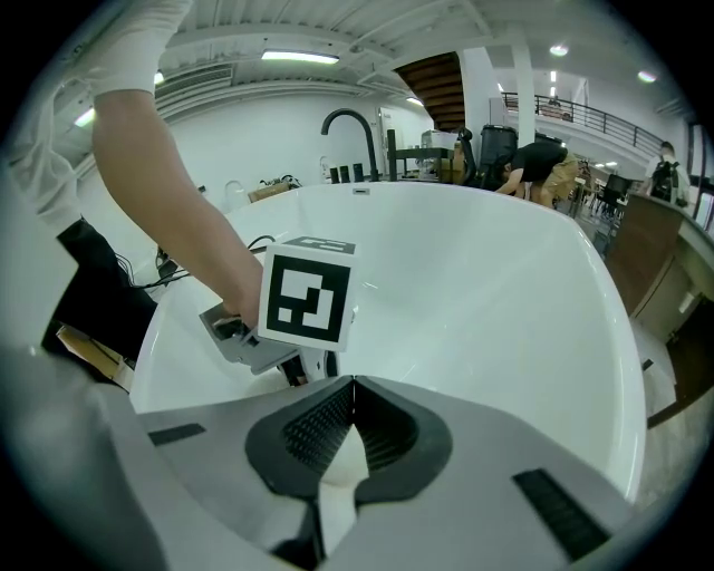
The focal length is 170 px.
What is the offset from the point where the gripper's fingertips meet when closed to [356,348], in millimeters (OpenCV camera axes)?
(5, 143, 471)

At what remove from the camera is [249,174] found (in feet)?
7.868

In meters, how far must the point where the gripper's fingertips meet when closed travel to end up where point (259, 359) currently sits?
0.076

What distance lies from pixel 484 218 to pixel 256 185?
11.843 feet

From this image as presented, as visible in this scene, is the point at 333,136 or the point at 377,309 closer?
the point at 377,309

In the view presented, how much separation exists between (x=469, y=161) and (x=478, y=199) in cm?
218.7

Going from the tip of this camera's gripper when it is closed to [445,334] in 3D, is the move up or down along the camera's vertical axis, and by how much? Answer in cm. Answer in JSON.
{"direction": "down", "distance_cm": 8.2}

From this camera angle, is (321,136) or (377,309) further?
(321,136)

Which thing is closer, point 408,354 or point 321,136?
point 408,354

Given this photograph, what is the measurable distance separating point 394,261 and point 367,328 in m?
0.282

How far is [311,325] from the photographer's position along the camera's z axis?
107 millimetres

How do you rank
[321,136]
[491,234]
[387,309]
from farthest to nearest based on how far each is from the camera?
[321,136], [387,309], [491,234]

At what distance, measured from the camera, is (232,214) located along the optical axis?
0.892 metres

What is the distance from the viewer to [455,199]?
1.277ft

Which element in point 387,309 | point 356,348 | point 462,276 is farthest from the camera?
point 387,309

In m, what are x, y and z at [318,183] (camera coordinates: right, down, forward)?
(-0.855, -2.439, 3.332)

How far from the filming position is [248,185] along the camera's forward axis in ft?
8.135

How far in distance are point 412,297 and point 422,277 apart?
98 millimetres

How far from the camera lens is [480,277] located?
1.362 feet

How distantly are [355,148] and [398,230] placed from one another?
14.471 feet

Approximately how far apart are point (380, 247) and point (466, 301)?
38.8 cm

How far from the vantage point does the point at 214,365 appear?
54.6 cm

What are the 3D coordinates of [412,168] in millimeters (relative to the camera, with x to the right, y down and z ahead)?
(1212, -2723, 3127)

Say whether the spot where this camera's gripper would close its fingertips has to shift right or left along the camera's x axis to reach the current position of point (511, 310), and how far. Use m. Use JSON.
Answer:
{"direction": "right", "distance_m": 0.409}

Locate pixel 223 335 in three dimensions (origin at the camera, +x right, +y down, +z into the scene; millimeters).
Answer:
(-130, 41, 138)

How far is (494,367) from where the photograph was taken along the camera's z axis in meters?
0.382

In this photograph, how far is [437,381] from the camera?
0.415 metres
